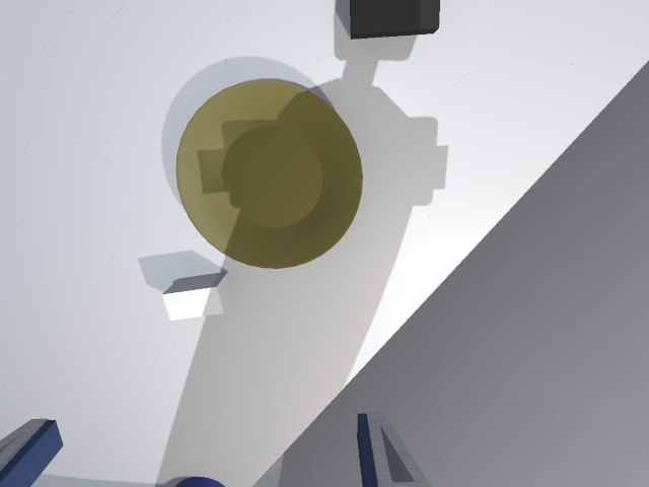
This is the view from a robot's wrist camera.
The plate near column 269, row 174: how far above or below the gripper axis, as the wrist camera sees it?

up 1.5 centimeters

how far ahead of the gripper tips is the block near column 199, row 295 along its axis
[1] 28.3 centimeters [2] 11.9 centimeters [3] 18.3 centimeters

1

Move the jaws to point at point column 432, row 57: how far each way?
[1] left 12.8 centimeters and down 12.2 centimeters [2] right 12.8 centimeters and up 12.2 centimeters [3] left 12.8 centimeters and up 12.2 centimeters [4] right 12.8 centimeters and down 12.2 centimeters

2

Based on the wrist camera, what up or down move of the end effector aligns it with point column 264, row 147?
[1] up 4.1 centimeters [2] down 4.1 centimeters

1

